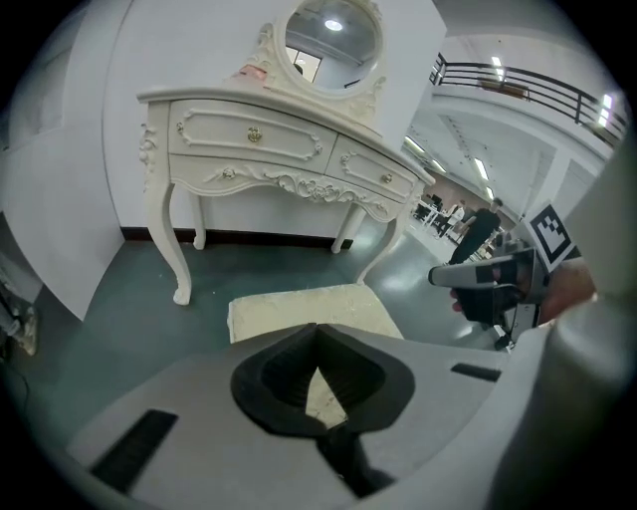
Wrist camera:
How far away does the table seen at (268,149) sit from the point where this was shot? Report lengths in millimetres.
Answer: 297 millimetres
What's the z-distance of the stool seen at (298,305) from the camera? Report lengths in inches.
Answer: 11.1 inches
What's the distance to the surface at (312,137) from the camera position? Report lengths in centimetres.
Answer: 31.7 centimetres
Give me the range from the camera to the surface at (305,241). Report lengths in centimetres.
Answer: 110.3 centimetres
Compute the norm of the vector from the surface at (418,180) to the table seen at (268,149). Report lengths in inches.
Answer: 22.1 inches
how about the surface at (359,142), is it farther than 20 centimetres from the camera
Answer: Yes
